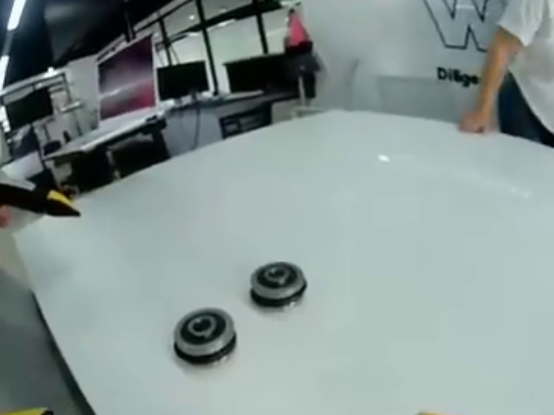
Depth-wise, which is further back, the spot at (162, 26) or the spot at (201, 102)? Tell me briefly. The spot at (162, 26) is more distant.
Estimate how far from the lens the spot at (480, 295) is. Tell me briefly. About 22.3 cm from the camera.
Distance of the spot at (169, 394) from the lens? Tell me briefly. Its depth is about 16.7 cm.
